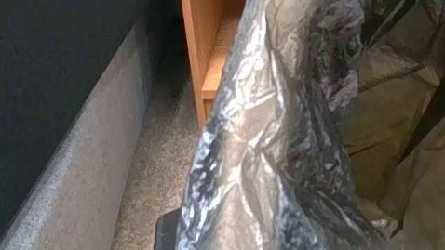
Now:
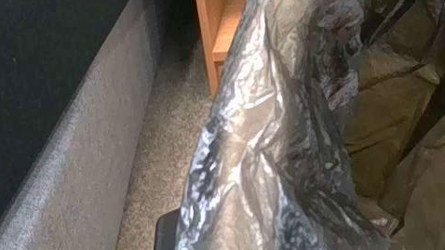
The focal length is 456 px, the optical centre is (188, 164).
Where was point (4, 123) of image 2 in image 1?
[8, 147]
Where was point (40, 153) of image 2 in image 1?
[39, 178]
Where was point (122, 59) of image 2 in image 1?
[116, 93]
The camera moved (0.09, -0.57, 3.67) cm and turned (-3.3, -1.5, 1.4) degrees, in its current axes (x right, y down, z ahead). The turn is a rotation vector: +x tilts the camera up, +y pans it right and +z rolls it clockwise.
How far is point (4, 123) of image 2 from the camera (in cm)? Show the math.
Match in image 1: (8, 147)
Lens distortion: small, but non-square pixels can throw off triangulation
Depth ≈ 39.0 cm
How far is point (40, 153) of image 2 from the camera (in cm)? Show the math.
Match in image 1: (39, 178)
Lens distortion: small
Corrected for the turn = (39, 178) rotated by (3.3, 1.5, -1.4) degrees = (52, 155)
Disparity in x = 52 − 40 = 12 px
Pixels from centre = 52 − 188 = -136 px
Depth = (focal length × move right − pixels from centre × move ahead) / disparity = (456 × 0.09 − (-136) × 3.67) / 12 = (41.04 − (-499.12)) / 12 = 540.16 / 12 = 45.0 cm
